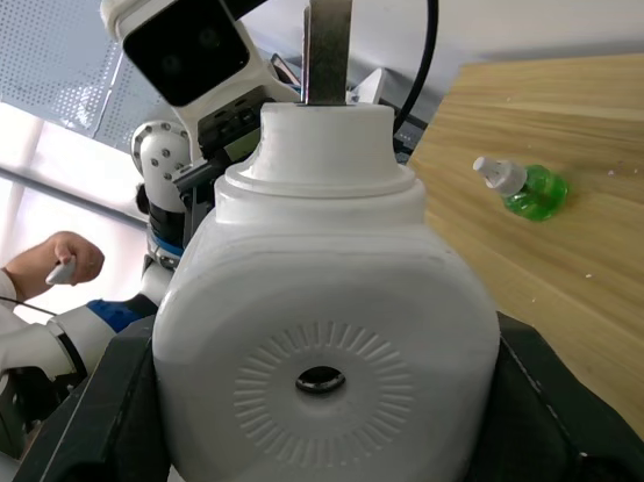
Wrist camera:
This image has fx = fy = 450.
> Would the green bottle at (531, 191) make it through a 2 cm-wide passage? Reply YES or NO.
NO
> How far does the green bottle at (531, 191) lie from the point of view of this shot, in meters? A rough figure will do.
0.39 m
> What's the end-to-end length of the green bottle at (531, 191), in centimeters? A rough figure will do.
9 cm
